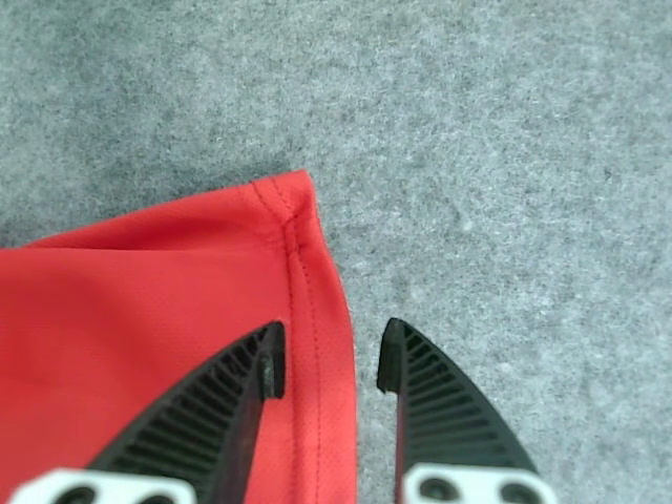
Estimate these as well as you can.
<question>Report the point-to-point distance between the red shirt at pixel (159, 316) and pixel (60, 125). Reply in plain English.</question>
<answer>distance from the red shirt at pixel (159, 316) to pixel (60, 125) is roughly 93 mm</answer>
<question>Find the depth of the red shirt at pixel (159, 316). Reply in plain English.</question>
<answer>Measured from the camera, the red shirt at pixel (159, 316) is 150 mm away.</answer>
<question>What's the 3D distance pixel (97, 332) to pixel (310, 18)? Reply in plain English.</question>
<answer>The straight-line distance between pixel (97, 332) and pixel (310, 18) is 136 mm.</answer>
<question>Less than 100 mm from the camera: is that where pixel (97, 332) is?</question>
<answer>no</answer>
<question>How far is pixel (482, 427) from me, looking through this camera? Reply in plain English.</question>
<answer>Relative to the camera, pixel (482, 427) sits at a depth of 90 mm.</answer>
